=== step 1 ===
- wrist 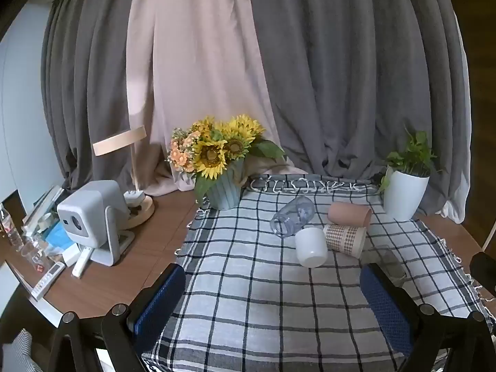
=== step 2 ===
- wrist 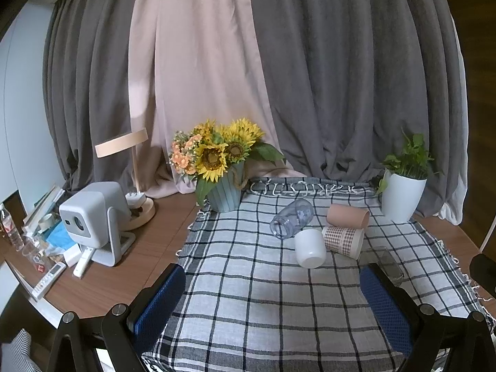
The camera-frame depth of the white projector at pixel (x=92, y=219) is 342 mm.
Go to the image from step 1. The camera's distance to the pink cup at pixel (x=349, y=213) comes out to 506 mm.
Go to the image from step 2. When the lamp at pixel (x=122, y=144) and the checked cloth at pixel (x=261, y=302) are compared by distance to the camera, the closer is the checked cloth.
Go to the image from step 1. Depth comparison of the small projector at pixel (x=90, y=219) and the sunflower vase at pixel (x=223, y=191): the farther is the sunflower vase.
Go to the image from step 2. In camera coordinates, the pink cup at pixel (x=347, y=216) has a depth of 517 mm.
